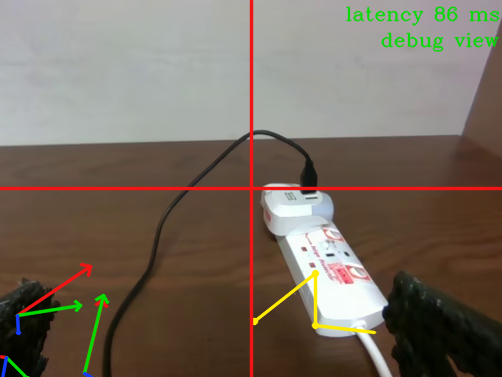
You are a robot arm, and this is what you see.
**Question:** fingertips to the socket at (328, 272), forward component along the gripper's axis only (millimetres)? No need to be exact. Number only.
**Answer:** 172

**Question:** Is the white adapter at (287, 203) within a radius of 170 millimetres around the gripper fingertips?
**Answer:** no

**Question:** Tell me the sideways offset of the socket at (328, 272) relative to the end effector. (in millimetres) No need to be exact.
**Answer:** 105 to the right

